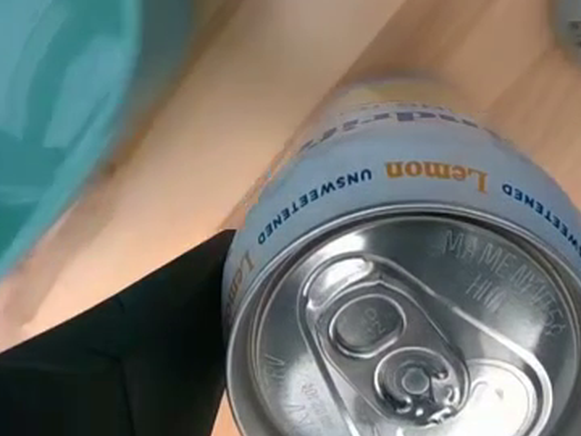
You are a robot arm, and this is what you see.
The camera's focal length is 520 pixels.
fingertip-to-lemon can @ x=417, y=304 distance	3.5cm.
